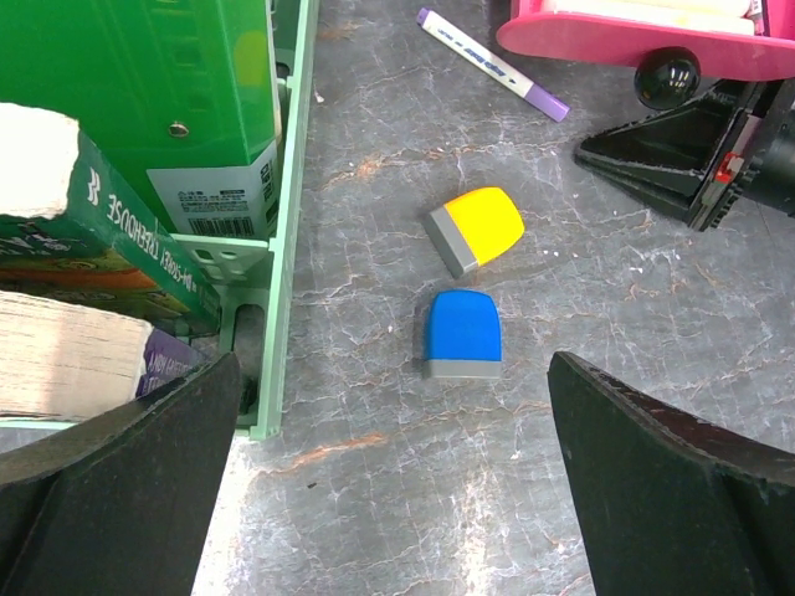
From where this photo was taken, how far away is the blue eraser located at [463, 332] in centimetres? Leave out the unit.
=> 30.9
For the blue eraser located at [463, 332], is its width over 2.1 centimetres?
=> yes
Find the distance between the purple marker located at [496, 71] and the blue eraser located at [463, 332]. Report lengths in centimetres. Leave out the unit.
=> 18.6
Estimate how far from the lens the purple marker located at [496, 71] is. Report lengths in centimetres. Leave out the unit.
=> 36.6
